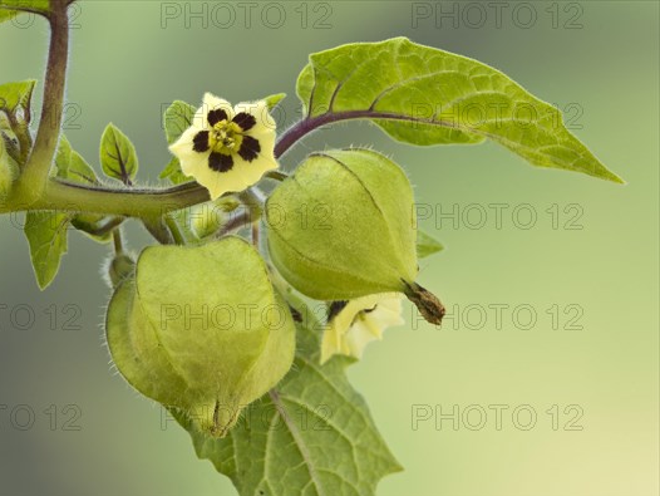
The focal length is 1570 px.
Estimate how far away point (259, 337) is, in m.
0.238
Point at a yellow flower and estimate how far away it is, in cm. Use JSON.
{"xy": [227, 145], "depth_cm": 25.3}
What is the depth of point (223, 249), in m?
0.243
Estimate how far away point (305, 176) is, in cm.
24.4
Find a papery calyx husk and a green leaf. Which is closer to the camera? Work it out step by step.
Papery calyx husk: pixel (201, 330), depth ~ 23.6 cm
Green leaf: pixel (438, 103), depth ~ 26.4 cm
Comparison: 23.6 < 26.4
Closer to the camera: papery calyx husk
